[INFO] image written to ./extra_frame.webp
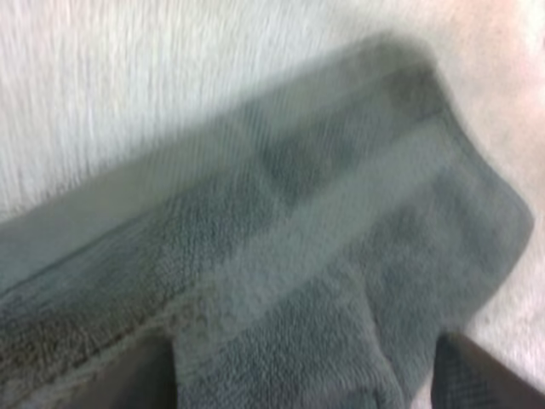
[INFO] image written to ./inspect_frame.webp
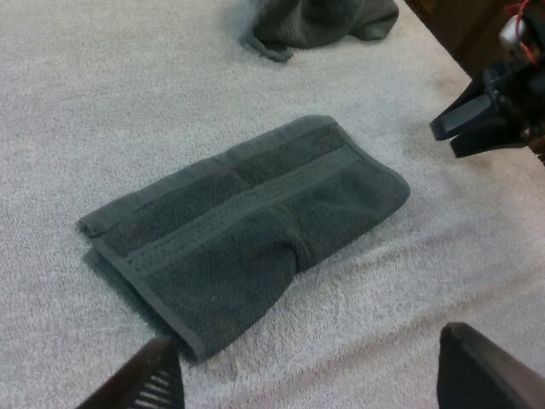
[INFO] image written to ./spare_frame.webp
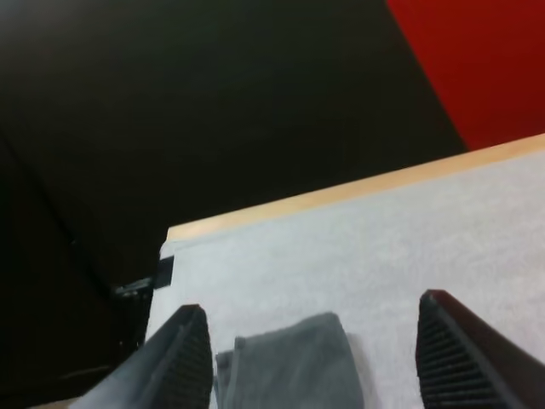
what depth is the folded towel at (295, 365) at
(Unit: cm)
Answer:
52.8 cm
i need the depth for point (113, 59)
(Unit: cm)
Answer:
92.9 cm
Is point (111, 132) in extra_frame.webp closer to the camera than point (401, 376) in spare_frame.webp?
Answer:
yes
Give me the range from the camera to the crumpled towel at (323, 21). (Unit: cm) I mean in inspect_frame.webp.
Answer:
50.0 cm
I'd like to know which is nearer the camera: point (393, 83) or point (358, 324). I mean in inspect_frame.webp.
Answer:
point (358, 324)
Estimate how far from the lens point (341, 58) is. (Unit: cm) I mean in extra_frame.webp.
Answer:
25.4 cm
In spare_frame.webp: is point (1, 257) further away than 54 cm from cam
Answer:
yes
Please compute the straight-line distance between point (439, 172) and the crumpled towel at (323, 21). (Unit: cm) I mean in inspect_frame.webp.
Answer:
18.3 cm
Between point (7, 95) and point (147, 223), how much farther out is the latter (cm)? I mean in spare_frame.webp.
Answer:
15.3 cm
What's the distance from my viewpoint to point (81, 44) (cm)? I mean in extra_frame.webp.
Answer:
17.8 cm
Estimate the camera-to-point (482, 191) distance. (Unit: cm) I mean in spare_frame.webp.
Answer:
74.6 cm
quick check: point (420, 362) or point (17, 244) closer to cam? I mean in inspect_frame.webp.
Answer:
point (17, 244)
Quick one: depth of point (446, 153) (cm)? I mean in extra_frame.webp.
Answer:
28.6 cm
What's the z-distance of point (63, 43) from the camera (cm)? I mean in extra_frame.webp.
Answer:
17.5 cm
